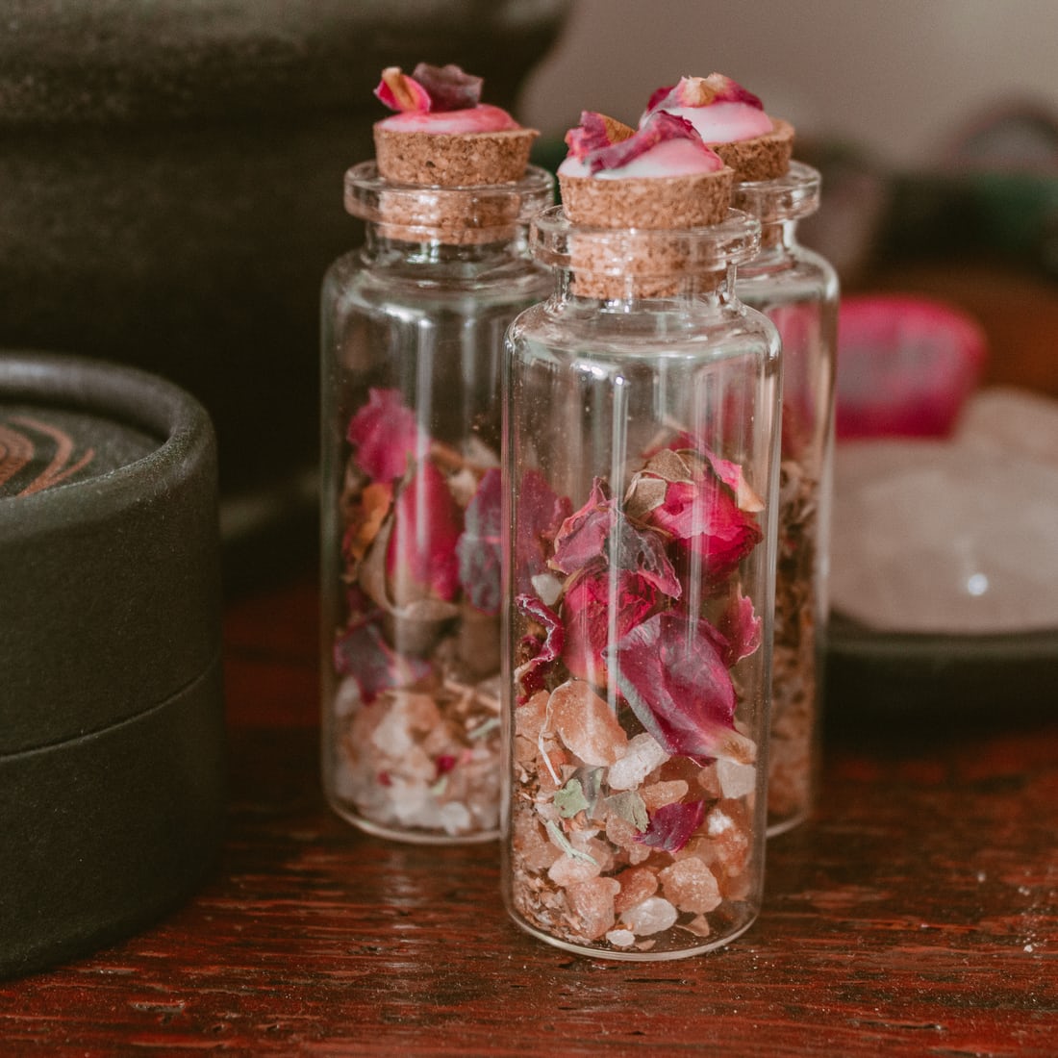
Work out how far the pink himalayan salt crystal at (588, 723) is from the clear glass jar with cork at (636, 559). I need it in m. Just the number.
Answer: 0.015
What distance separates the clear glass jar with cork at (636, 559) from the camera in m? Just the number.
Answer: 0.197
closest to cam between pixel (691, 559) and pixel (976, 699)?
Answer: pixel (691, 559)
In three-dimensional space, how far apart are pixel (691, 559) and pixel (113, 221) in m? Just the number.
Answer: 0.082
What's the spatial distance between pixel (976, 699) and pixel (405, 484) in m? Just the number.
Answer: 0.065
